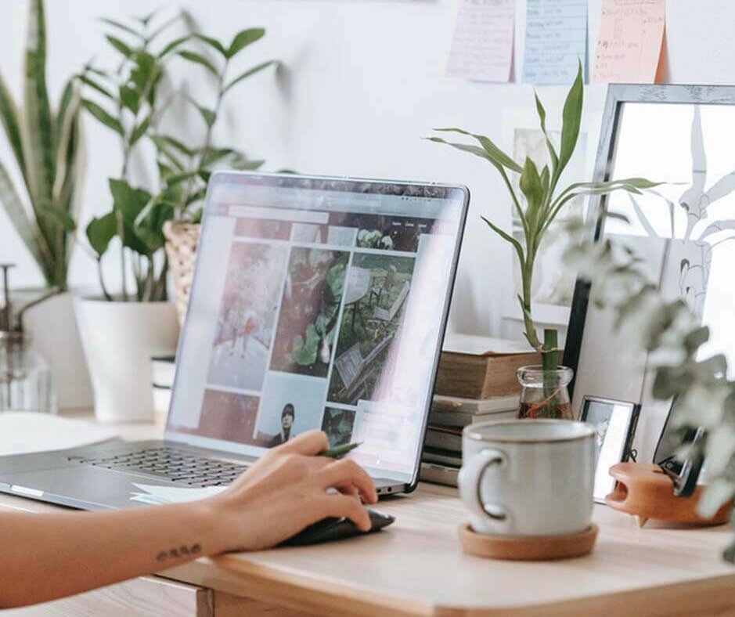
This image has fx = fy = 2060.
### Give me the width of the plant cutting in water, please. In meters, please. Just the number.
0.21

### How wide is the ceramic mug at pixel (528, 476), for grasping purposes? In meters, please. Just the number.
0.10

### Looking at the white plant pot at pixel (124, 353), how wide is it? In meters, please. Just the number.
0.14

### length the photo in frame at pixel (610, 437) please
In meters, please. Just the number.
0.09

### What is the distance between the camera and the white plant pot at pixel (124, 353)? In meters, please. Just the number.
2.36

